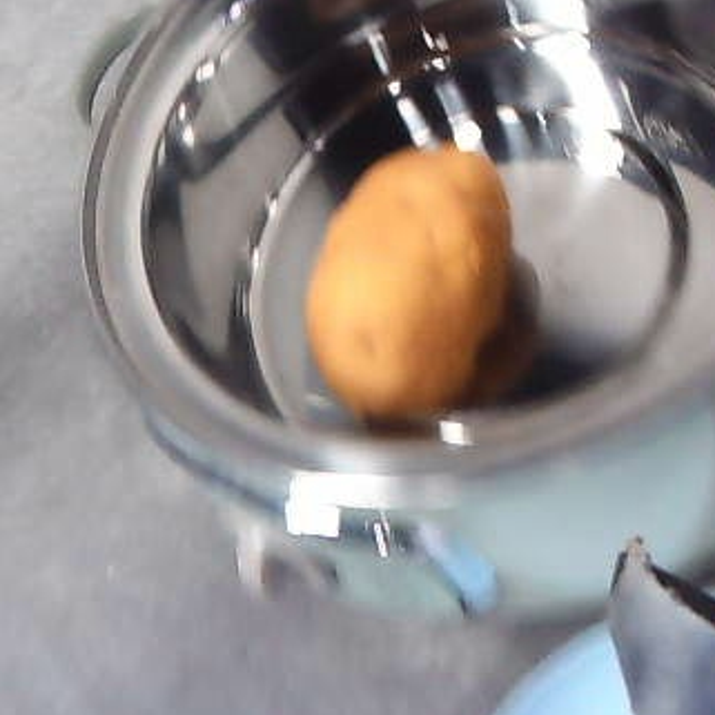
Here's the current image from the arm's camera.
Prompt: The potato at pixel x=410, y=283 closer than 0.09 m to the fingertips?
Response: no

